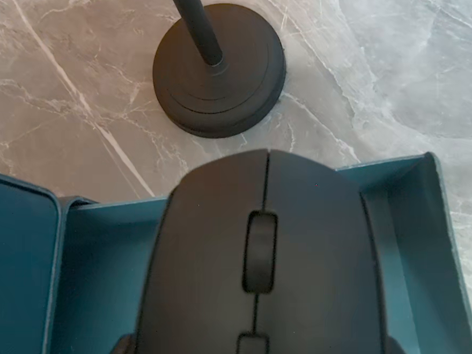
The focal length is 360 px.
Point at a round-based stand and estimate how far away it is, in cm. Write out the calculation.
Pixel: (216, 100)
Edges: (159, 102), (279, 41)
Size in the image = √((279 - 159)² + (102 - 41)²) = 135 px
Actual size ≈ 11.0 cm
Depth = focal length · actual size / size in the image = 360 · 11.0 / 135 = 29.3 cm
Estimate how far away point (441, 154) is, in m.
0.277
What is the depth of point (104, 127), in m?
0.314
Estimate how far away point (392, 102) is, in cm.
29.3
